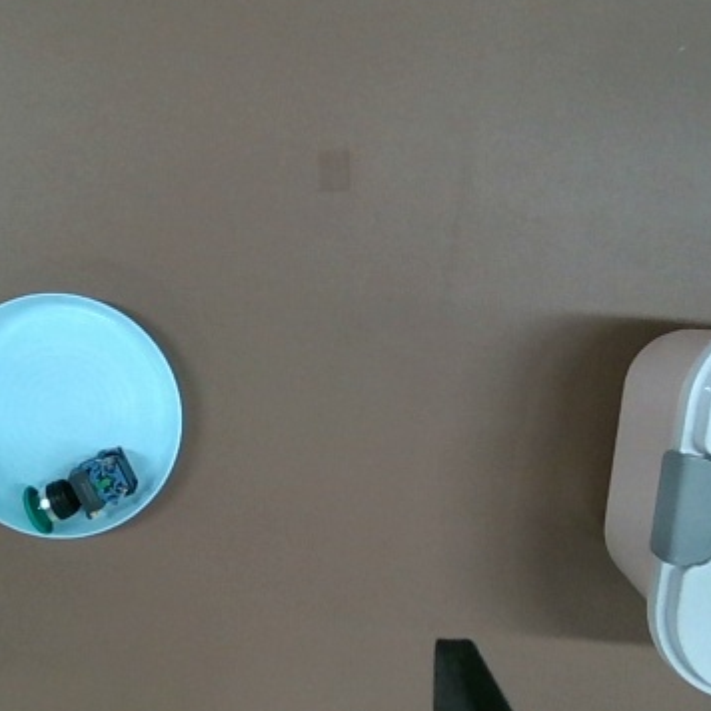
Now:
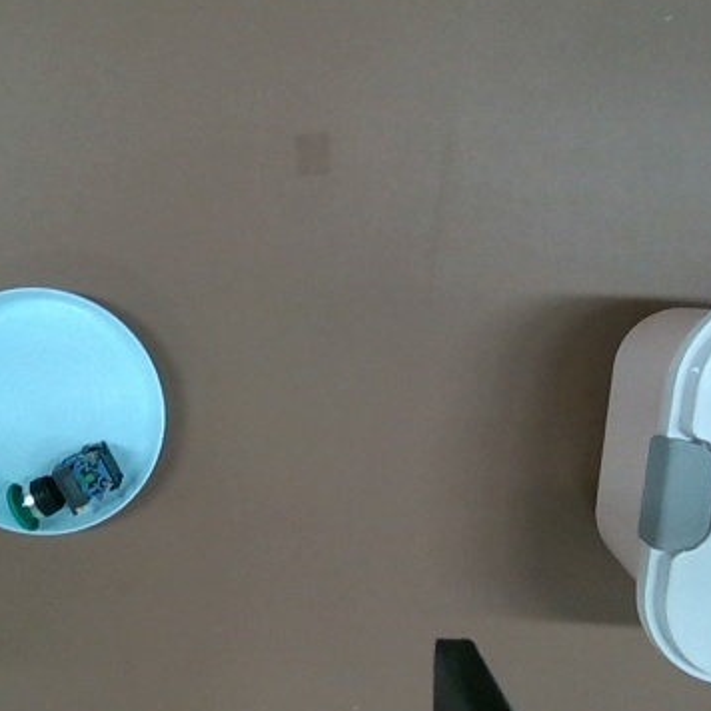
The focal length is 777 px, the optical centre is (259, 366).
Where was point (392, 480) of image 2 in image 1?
[404, 492]
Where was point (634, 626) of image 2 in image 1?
[642, 642]
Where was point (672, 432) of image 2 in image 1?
[684, 448]
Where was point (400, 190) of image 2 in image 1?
[418, 207]
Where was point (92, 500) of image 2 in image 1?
[107, 504]
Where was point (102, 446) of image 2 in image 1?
[119, 451]
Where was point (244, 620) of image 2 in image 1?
[254, 628]
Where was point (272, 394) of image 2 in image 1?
[288, 404]
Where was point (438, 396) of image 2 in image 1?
[451, 410]
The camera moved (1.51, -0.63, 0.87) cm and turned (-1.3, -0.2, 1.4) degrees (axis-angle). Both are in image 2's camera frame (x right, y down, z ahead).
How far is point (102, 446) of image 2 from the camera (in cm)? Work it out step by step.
In image 1: (119, 451)
Lens distortion: small
With the camera's turn undone = (119, 451) rotated by (1.3, 0.2, -1.4) degrees = (124, 437)
Shift in x = 124 - 102 = 22 px
Pixels from centre = 124 - 259 = -135 px
Depth = (focal length · move right - pixels from centre · move ahead) / shift = (777 · 1.51 - (-135) · 0.87) / 22 = (1173.27 - (-117.45)) / 22 = 1290.72 / 22 = 58.7 cm
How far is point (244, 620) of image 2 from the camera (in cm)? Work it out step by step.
In image 1: (254, 628)
Lens distortion: small
With the camera's turn undone = (254, 628) rotated by (1.3, 0.2, -1.4) degrees = (263, 609)
Shift in x = 263 - 244 = 19 px
Pixels from centre = 263 - 259 = 4 px
Depth = (focal length · move right - pixels from centre · move ahead) / shift = (777 · 1.51 - 4 · 0.87) / 19 = (1173.27 - 3.48) / 19 = 1169.79 / 19 = 61.6 cm
